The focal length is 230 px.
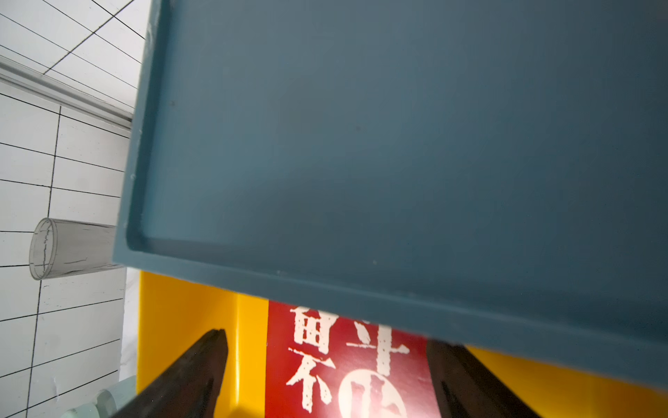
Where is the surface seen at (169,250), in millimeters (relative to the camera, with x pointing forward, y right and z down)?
(92, -61, 15)

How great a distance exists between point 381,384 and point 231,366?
0.327 ft

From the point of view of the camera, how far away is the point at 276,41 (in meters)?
0.088

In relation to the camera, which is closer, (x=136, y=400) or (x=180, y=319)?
(x=136, y=400)

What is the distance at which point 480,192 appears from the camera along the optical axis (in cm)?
5.3

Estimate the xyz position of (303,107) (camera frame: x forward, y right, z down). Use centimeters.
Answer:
(7.7, -0.7, -3.1)

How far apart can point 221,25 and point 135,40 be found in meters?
0.420

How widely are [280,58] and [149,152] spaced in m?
0.072

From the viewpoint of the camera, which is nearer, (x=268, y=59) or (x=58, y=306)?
(x=268, y=59)

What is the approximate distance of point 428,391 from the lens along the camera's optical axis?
0.352 feet

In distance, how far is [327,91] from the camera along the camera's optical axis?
0.245ft

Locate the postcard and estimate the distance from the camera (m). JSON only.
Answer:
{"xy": [343, 372], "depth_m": 0.125}

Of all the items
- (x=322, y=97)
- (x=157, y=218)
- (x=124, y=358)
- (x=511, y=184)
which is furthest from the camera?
(x=124, y=358)

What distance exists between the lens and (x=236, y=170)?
0.280 ft

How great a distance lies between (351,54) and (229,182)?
0.058m

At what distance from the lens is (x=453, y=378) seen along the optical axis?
0.252 ft

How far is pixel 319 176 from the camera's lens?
70 mm

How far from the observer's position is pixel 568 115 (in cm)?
4.9
